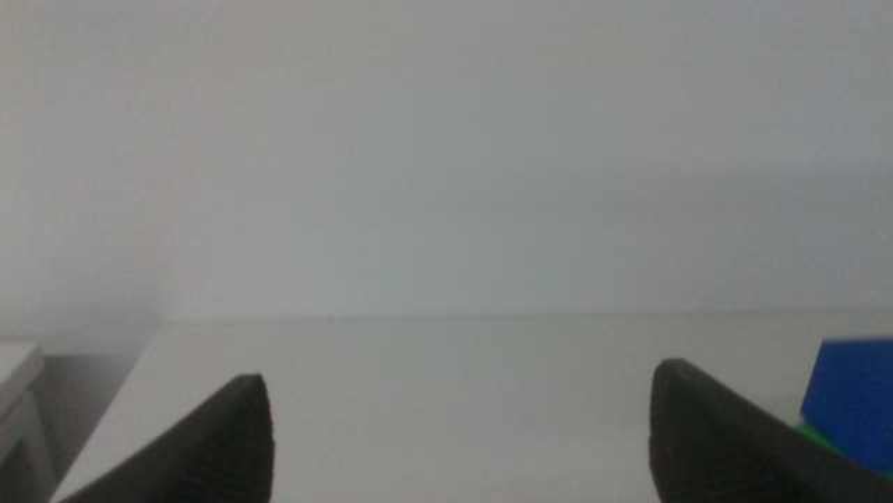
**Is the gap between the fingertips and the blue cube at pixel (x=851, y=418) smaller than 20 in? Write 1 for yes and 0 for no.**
1

